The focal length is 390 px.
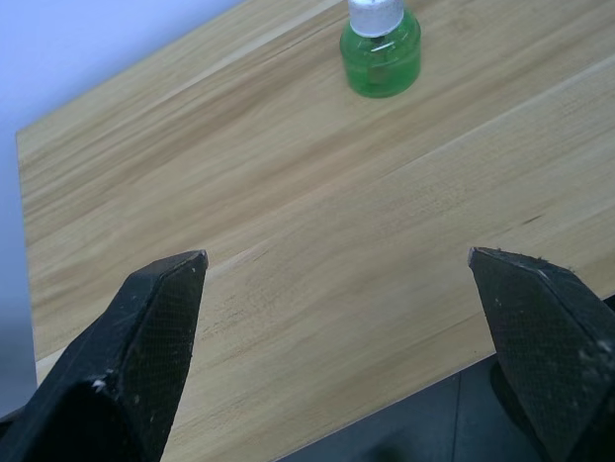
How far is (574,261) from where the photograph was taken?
0.562ft

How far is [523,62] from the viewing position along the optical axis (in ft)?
0.71

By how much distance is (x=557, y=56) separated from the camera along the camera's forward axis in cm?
21.4

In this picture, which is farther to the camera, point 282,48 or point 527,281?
point 282,48

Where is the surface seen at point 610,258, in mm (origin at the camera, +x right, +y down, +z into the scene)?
(134, 12, 168)

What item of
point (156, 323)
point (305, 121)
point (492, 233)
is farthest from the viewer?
point (305, 121)

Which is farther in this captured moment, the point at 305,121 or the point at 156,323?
the point at 305,121

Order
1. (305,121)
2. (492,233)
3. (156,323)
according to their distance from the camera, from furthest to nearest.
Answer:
(305,121)
(492,233)
(156,323)

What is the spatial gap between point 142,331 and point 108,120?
0.943 feet

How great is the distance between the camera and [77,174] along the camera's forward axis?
28.3cm

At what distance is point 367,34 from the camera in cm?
20.4

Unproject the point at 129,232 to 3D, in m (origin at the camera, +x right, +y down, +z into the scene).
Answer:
(-0.114, 0.001, 0.247)

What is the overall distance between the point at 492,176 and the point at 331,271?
96 mm

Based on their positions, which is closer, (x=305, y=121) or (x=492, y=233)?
(x=492, y=233)

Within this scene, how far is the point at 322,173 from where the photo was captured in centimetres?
22.4

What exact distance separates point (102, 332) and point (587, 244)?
0.20 metres

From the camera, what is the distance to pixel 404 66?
0.707 feet

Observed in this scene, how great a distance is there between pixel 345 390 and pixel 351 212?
0.09 meters

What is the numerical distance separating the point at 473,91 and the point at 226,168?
152mm

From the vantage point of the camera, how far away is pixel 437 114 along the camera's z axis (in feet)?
0.71

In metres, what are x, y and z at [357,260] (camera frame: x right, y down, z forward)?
(0.026, 0.015, 0.199)

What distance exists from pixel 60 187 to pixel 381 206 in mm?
234

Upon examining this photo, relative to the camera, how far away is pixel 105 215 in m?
0.26
